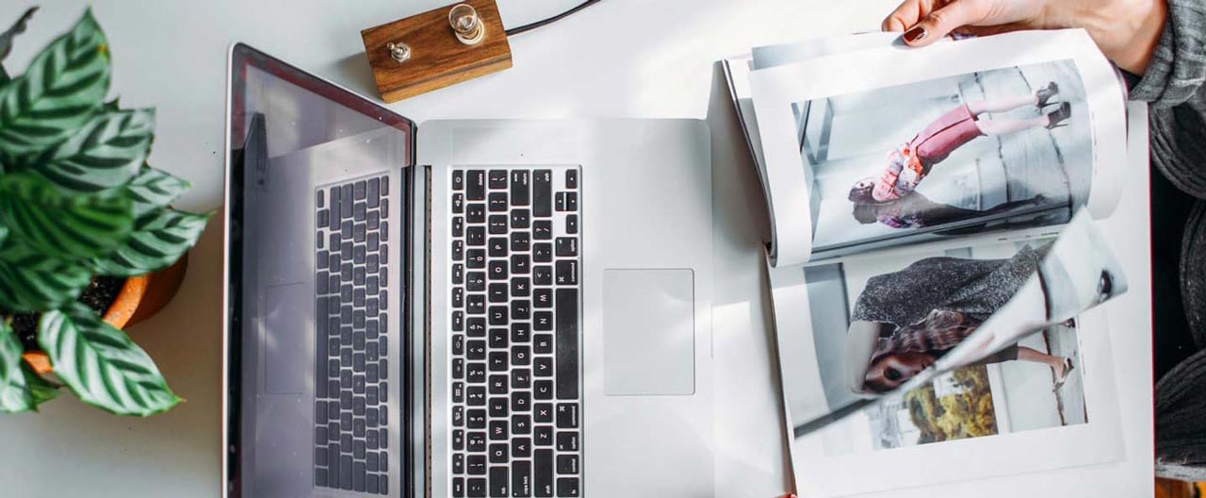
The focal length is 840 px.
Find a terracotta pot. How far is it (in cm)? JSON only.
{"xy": [132, 304], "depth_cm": 72.6}
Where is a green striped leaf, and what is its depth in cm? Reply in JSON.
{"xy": [103, 363], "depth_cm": 54.1}
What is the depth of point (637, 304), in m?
0.860
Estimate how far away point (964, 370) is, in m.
0.886
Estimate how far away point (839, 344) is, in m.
0.870
